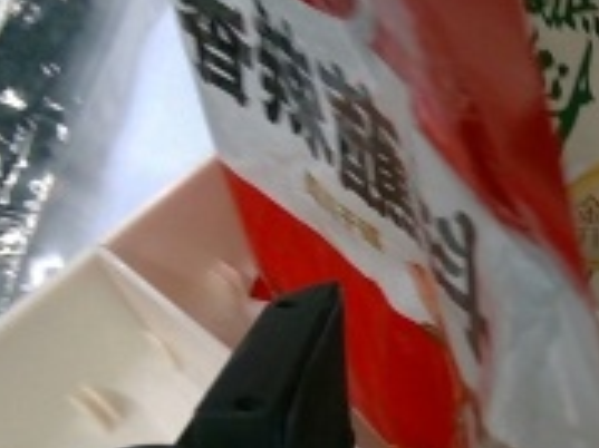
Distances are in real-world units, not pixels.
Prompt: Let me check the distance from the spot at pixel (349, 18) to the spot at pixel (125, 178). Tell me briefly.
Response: About 19.2 centimeters apart.

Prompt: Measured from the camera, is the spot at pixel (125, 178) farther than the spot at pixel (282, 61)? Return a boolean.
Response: true

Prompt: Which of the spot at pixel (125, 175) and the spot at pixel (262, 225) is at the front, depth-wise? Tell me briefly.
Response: the spot at pixel (262, 225)

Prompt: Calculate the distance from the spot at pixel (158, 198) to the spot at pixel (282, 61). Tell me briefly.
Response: Looks like 7.1 centimeters.

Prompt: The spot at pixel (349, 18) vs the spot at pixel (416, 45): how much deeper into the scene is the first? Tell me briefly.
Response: About 2.1 centimeters.

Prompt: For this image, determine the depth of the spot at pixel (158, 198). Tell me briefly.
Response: The camera is 19.5 centimeters from the spot at pixel (158, 198).

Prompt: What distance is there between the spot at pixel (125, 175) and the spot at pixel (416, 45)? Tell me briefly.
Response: Roughly 21.4 centimeters.

